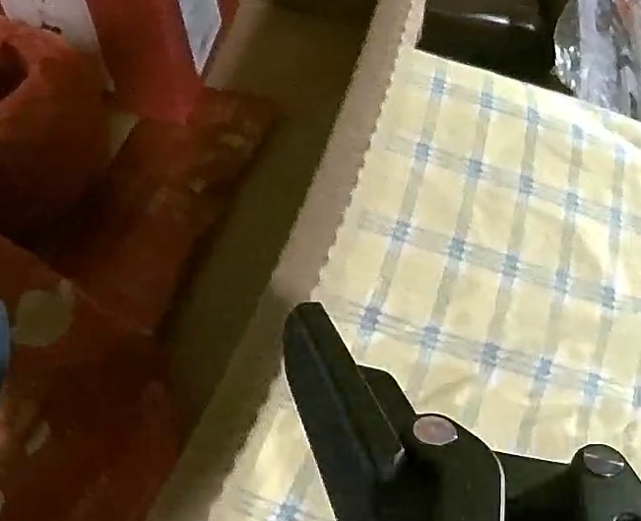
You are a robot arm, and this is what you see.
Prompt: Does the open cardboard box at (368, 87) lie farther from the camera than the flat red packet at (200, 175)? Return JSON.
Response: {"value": false}

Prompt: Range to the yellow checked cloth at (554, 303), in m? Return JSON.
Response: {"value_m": 0.285}

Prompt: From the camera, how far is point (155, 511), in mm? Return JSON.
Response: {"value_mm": 128}

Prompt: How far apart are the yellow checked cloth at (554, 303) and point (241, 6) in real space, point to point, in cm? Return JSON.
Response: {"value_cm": 24.5}

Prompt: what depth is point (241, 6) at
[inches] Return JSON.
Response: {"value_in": 13.4}

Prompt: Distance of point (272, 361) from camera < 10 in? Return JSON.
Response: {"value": true}

